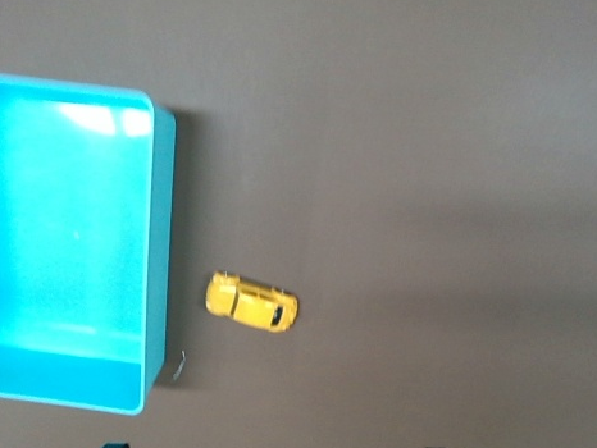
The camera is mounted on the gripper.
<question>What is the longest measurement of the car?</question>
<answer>11 centimetres.</answer>
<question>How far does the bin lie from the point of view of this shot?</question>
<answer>51 centimetres.</answer>
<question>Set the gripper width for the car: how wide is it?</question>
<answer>5 centimetres.</answer>
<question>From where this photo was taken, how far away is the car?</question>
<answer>55 centimetres.</answer>
